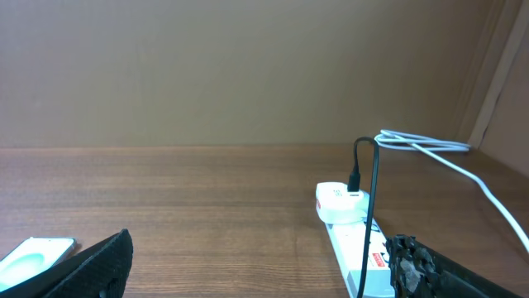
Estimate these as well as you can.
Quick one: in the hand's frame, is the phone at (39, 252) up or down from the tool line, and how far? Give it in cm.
down: 18.1
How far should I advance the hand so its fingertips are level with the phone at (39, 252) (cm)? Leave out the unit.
17.0
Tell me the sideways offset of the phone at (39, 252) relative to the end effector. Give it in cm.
left: 27.5
